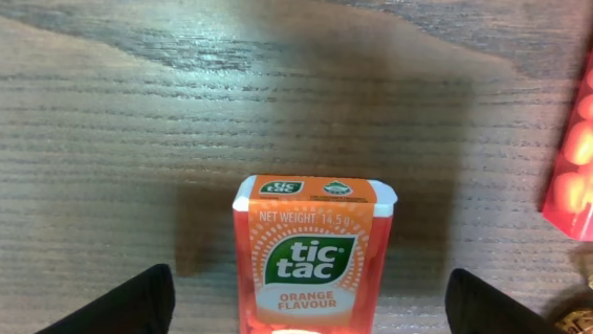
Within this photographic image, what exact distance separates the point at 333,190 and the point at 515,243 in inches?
2.40

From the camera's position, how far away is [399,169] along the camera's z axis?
0.093 m

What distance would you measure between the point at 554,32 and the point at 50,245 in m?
0.150

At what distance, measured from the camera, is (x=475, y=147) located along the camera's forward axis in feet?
0.296

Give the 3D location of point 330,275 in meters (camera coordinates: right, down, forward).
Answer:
(0.009, 0.028, 0.086)

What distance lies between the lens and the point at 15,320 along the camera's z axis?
0.114m

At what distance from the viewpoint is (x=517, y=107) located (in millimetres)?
86

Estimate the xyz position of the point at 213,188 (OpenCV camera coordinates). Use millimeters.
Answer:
(-23, 6, 96)

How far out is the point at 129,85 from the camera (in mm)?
86

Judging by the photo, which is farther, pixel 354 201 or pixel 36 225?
pixel 36 225

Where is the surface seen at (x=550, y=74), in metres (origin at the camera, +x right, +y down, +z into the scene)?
(0.064, -0.023, 0.083)

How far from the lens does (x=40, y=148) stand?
0.303ft

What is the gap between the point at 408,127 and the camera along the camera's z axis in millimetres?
89

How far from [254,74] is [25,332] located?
0.116 meters

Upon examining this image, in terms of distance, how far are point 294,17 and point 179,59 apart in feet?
0.099

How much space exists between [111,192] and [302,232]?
57 millimetres

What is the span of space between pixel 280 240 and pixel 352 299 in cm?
2.6

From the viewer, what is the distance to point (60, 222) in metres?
0.101

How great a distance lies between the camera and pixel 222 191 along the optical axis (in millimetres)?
96
